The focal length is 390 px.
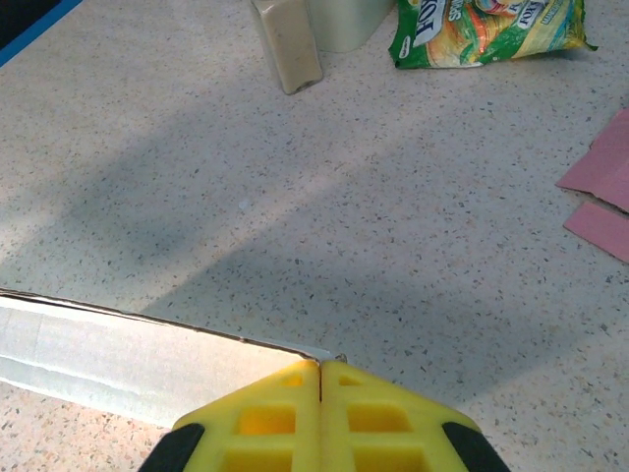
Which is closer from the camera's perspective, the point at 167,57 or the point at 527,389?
the point at 527,389

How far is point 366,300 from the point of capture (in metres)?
0.25

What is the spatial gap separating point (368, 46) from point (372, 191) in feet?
0.59

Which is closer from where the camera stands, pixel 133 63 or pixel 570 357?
pixel 570 357

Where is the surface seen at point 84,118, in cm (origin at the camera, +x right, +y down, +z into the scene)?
(-25.2, -13.2, 41.4)

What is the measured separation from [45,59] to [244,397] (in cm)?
60.7

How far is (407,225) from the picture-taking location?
27.3 cm

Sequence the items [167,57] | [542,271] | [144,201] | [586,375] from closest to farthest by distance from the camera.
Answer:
1. [586,375]
2. [542,271]
3. [144,201]
4. [167,57]

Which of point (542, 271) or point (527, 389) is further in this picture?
point (542, 271)

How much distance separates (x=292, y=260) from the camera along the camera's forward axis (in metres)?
0.28

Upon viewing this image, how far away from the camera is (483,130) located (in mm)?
304

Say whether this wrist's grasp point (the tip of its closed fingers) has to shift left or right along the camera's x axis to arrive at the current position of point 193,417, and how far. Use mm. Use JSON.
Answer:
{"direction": "left", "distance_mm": 23}

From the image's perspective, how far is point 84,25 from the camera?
0.53m

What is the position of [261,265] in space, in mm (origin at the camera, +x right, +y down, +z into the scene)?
(-39, 18, 279)

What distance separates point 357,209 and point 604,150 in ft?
0.58

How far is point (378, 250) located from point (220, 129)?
0.20m

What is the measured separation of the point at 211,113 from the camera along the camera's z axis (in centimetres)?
37.7

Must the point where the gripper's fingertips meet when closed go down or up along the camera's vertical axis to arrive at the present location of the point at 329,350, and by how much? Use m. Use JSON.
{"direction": "down", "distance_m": 0.034}

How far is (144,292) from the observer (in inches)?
11.25

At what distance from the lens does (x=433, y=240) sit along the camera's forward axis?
0.865 ft

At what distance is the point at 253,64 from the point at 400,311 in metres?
0.31

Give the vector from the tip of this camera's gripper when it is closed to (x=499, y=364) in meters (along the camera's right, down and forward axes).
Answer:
(0.103, 0.036, 0.124)

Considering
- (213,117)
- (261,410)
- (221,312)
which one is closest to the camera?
(261,410)

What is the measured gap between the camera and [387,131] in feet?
1.06

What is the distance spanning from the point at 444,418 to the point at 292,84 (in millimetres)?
344

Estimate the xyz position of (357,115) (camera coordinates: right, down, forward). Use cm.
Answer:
(3.6, -10.9, 33.8)

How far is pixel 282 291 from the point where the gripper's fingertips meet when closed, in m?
0.17
